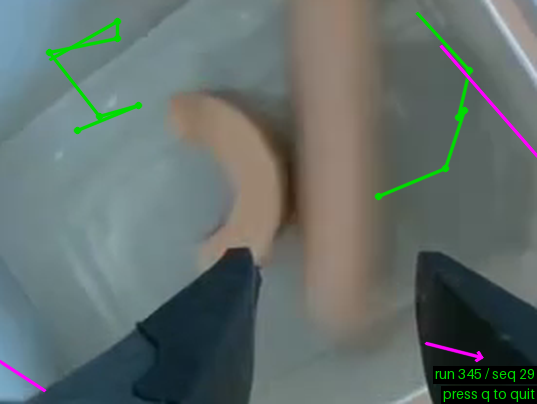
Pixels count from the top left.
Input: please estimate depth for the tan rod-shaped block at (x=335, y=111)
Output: The depth is 17.9 cm.
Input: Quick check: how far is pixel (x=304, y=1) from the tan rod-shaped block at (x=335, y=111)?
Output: It comes to 3.4 cm.
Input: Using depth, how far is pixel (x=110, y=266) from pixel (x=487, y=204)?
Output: I get 13.3 cm.
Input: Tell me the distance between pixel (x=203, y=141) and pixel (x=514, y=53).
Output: My estimate is 9.8 cm.
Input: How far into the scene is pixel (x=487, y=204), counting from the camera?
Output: Approximately 19.7 cm.
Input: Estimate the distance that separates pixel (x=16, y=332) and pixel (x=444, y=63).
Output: Around 17.6 cm, point to point.
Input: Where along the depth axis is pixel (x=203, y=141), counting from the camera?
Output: Maybe 20.3 cm.
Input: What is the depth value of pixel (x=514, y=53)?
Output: That's 14.6 cm.
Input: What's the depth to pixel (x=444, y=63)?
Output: Approximately 19.2 cm.
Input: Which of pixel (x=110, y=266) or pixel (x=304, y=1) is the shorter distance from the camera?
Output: The closer one is pixel (x=304, y=1).
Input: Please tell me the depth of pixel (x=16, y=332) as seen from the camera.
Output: About 23.1 cm.
